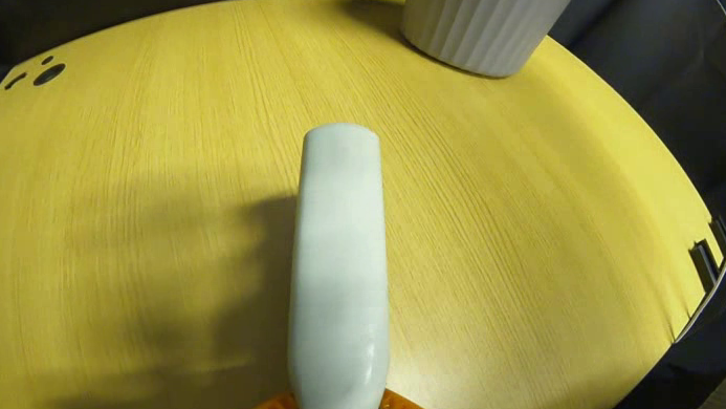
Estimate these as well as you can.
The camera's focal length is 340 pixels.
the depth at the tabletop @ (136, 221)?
19.4 cm.
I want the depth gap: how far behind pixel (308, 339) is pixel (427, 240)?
13.0 cm.
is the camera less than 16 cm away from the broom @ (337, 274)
Yes.
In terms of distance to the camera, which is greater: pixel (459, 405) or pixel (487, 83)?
Pixel (487, 83).
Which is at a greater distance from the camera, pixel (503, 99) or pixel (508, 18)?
Pixel (503, 99).
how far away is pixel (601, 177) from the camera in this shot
32.0 cm.
